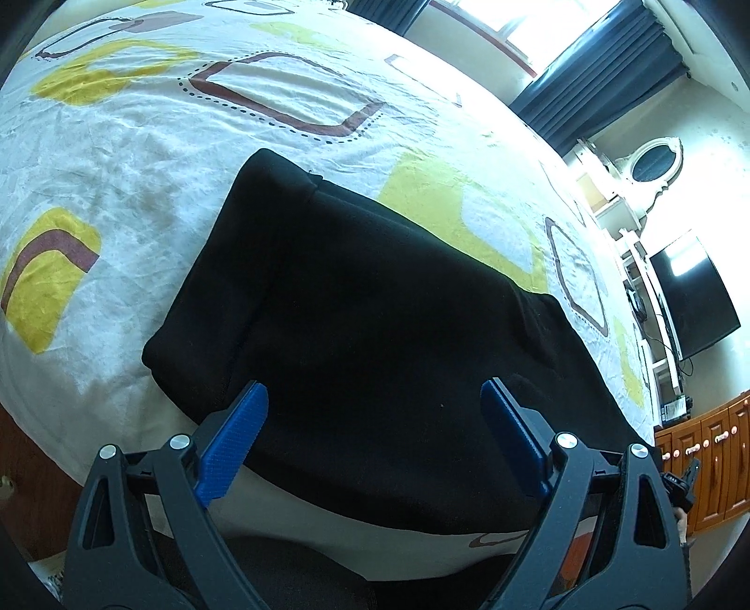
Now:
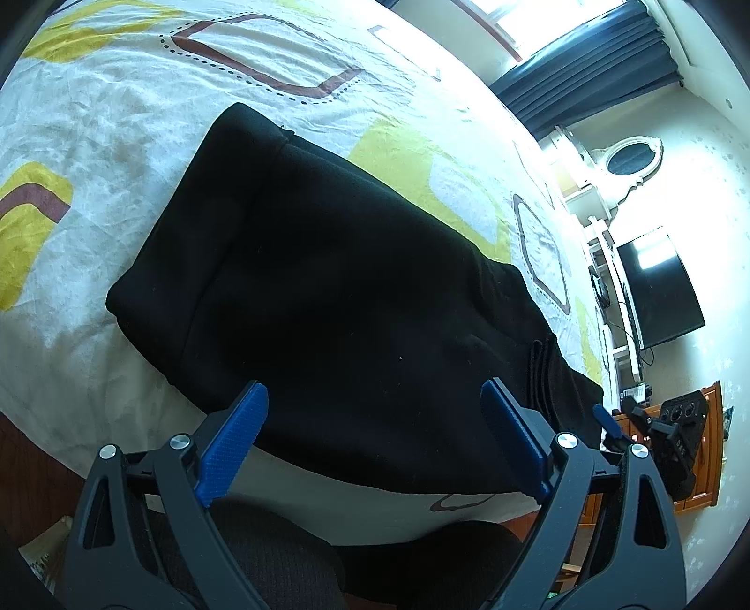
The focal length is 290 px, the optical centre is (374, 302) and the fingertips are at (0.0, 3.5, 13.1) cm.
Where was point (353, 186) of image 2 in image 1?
[385, 231]
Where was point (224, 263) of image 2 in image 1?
[258, 316]
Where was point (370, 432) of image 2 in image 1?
[408, 478]
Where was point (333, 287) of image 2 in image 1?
[370, 338]
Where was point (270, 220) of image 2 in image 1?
[302, 273]
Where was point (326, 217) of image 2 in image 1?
[359, 267]
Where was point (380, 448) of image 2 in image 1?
[419, 493]
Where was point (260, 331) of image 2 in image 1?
[296, 384]
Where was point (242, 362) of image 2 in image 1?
[280, 412]
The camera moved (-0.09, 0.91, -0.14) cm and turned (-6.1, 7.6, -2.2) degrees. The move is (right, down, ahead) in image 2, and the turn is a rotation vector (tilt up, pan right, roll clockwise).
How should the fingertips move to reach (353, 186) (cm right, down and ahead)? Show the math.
Same point in image 1: (385, 231)
Lens distortion: too large to triangulate
Depth by eye ≈ 14.7 cm
Right of the camera ≈ -1.1 cm
Down from the camera ≈ -6.2 cm
From the fingertips = (right, down, depth) - fingertips = (-1.1, -6.2, 14.7) - (0.0, 3.5, 13.1) = (-1.1, -9.7, 1.6) cm
Between the fingers? no
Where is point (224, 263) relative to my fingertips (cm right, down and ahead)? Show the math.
Same point in image 1: (258, 316)
Lens distortion: too large to triangulate
Depth by eye ≈ 11.9 cm
Right of the camera ≈ -6.8 cm
Down from the camera ≈ -1.8 cm
From the fingertips = (right, down, depth) - fingertips = (-6.8, -1.8, 11.9) - (0.0, 3.5, 13.1) = (-6.8, -5.3, -1.2) cm
Between the fingers? no
